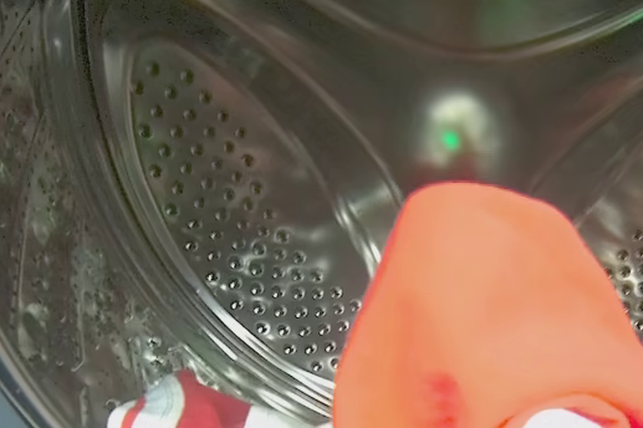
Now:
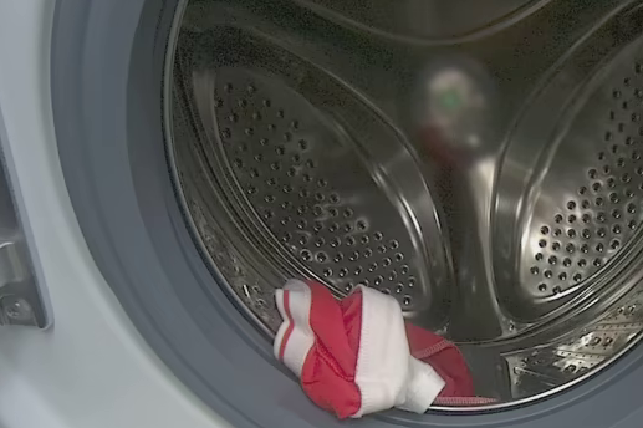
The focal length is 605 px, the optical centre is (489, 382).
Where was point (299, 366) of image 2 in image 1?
out of view
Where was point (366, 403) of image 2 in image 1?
out of view
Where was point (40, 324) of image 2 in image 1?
out of view
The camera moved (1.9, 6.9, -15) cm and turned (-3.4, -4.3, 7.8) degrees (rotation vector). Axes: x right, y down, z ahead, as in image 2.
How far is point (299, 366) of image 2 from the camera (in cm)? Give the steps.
Same point in image 1: out of view, so can't triangulate
Estimated depth ≈ 36.0 cm
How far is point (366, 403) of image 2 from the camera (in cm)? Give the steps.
Same point in image 1: out of view, so can't triangulate
Estimated depth ≈ 35.7 cm
